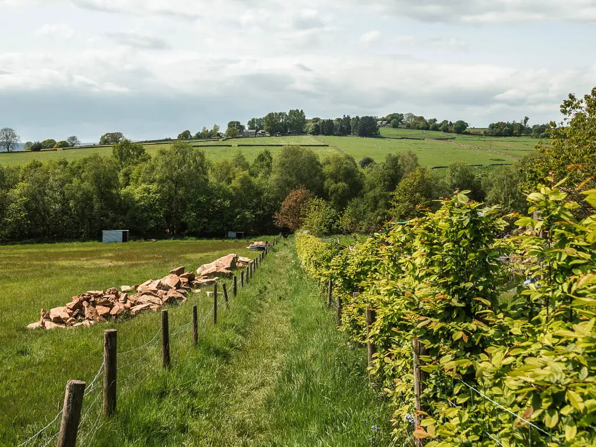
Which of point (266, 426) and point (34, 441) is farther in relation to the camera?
point (266, 426)

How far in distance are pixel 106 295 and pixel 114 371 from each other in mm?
10894

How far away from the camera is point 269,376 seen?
28.3 ft

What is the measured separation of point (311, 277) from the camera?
1862cm

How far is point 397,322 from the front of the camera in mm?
4977

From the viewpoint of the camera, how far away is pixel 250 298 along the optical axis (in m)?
16.1

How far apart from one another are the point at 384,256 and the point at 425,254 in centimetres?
267

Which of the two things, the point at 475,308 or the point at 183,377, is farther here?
the point at 183,377

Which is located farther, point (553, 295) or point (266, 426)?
point (266, 426)

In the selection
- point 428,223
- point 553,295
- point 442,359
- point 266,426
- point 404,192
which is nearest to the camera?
point 553,295

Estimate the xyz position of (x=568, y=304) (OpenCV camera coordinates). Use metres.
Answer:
(1.89, 0.56, 2.87)

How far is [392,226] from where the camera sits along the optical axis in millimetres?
6824

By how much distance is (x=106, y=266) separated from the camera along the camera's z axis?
109 ft

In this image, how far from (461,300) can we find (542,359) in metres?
1.82

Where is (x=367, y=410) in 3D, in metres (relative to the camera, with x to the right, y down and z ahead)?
(0.94, 2.53, 5.58)

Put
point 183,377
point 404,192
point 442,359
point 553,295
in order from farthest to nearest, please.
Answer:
point 404,192
point 183,377
point 442,359
point 553,295

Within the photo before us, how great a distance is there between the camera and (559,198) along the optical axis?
292 cm

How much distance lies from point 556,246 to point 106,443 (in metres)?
5.83

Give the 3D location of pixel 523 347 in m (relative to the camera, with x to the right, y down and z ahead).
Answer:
(1.62, 0.89, 2.97)

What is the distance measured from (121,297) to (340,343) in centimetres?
1084

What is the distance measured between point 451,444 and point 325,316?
801 cm

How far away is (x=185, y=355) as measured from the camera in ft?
29.8

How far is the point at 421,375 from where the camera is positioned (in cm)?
431
